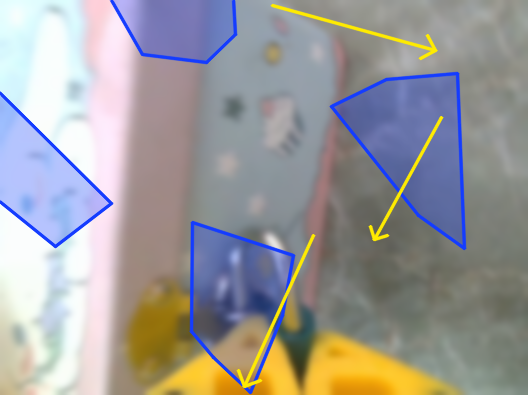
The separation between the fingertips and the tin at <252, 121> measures two inches.
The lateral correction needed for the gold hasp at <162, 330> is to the left.
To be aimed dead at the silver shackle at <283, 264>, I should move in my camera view up.
